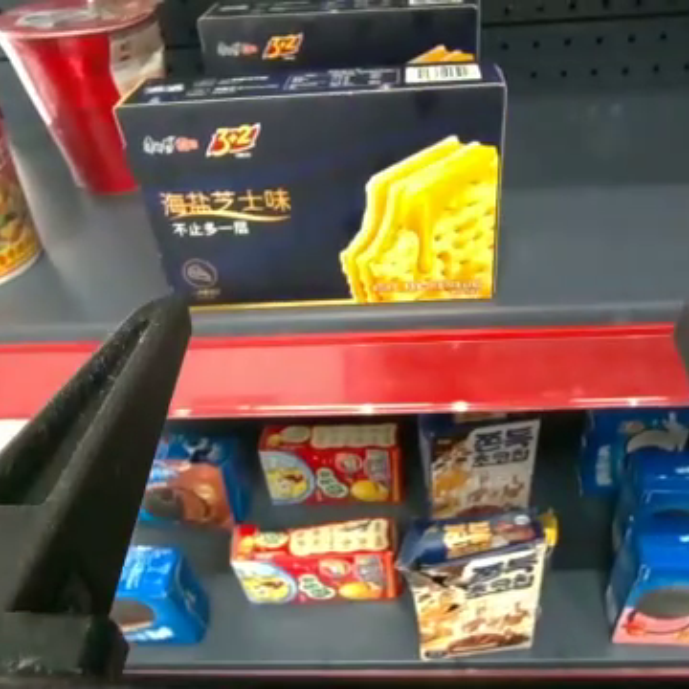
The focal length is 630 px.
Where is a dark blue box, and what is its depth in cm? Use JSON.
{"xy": [265, 37], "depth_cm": 28.9}
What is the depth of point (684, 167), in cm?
36.2
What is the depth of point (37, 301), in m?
0.321
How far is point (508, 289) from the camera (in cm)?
27.6
